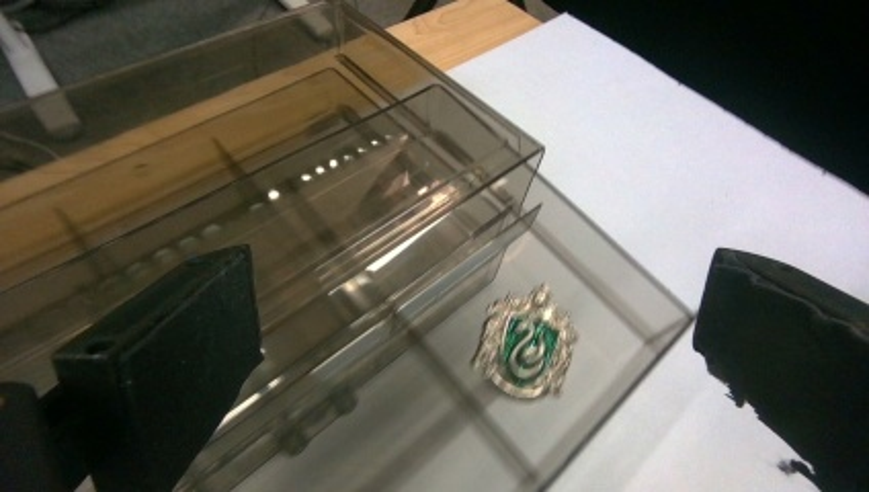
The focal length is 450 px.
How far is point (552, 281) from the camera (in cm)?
25.7
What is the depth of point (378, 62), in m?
0.211
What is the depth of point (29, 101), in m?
0.158
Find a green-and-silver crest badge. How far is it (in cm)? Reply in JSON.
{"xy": [525, 341], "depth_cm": 23.5}
